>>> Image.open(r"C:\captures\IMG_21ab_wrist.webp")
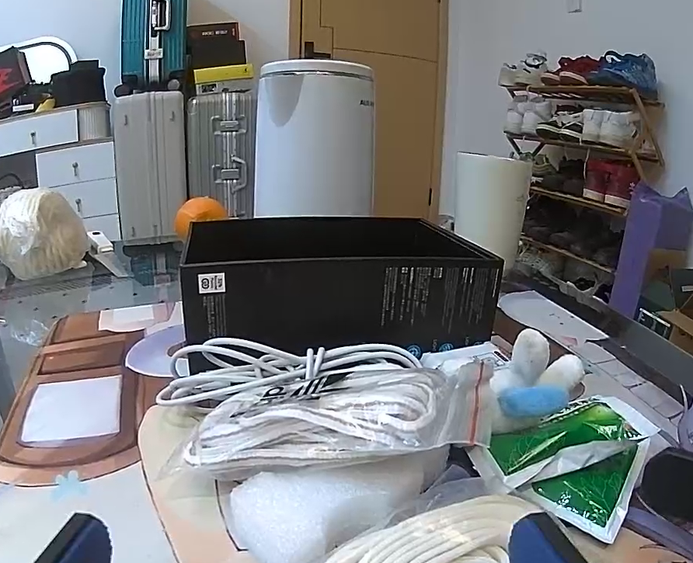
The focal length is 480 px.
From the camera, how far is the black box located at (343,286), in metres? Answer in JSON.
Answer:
{"estimate_m": 0.238}
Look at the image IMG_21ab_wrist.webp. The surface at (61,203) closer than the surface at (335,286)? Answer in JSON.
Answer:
{"estimate": false}
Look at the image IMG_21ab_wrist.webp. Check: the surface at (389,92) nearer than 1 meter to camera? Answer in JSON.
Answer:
{"estimate": false}
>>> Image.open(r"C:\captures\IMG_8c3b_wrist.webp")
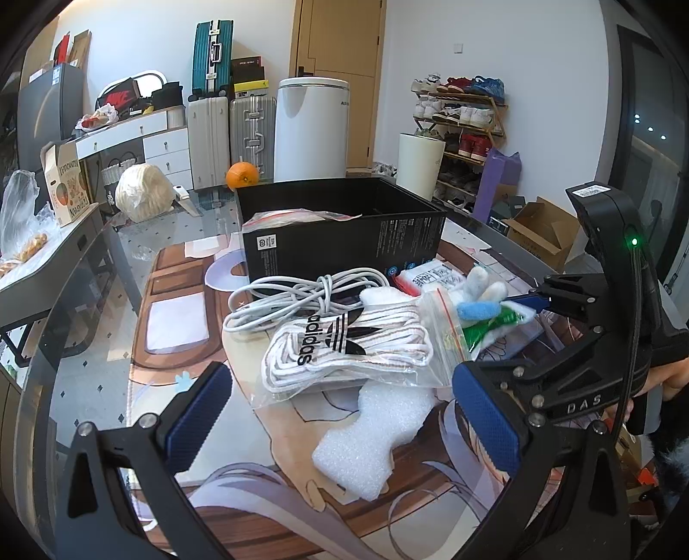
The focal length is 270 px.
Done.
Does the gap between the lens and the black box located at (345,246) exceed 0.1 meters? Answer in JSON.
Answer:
{"estimate": true}
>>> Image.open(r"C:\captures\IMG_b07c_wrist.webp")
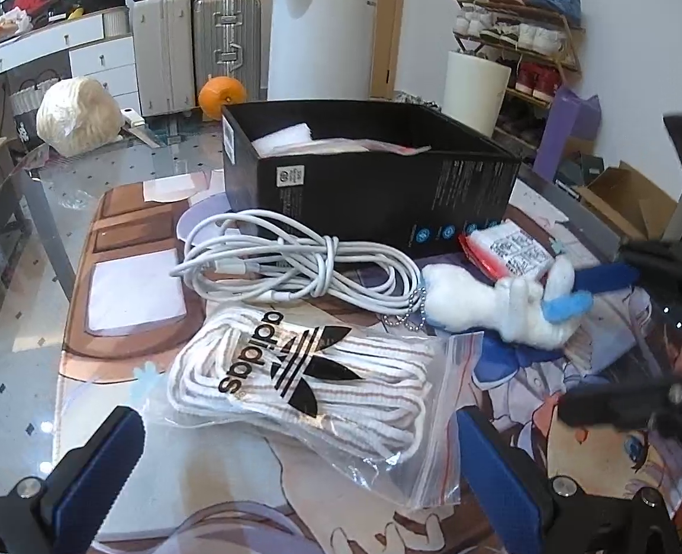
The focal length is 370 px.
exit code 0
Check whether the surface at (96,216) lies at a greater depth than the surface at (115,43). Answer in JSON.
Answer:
{"estimate": false}
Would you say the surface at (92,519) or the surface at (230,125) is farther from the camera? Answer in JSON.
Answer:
{"estimate": "surface at (230,125)"}
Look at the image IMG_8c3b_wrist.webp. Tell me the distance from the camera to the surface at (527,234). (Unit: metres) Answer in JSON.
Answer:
{"estimate_m": 1.035}
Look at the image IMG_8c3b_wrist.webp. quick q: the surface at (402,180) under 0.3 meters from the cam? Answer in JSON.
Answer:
{"estimate": false}
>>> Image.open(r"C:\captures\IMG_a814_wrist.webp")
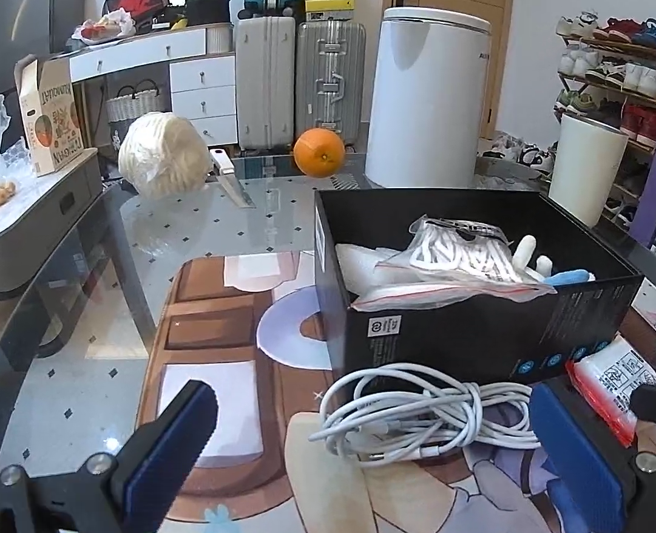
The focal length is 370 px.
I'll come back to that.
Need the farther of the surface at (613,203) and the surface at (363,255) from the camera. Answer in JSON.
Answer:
{"estimate": "surface at (613,203)"}
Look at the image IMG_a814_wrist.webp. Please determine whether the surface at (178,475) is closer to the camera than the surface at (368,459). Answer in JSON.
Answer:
{"estimate": true}
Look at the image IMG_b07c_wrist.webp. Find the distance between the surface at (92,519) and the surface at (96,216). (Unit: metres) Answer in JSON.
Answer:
{"estimate_m": 0.245}
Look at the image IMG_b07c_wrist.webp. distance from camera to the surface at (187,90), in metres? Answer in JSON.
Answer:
{"estimate_m": 1.583}
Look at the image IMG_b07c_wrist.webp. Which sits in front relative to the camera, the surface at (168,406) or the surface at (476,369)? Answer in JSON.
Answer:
{"estimate": "surface at (168,406)"}
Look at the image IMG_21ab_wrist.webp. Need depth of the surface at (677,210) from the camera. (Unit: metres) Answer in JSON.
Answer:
{"estimate_m": 1.303}
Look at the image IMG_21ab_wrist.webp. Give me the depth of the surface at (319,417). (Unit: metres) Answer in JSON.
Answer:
{"estimate_m": 0.153}
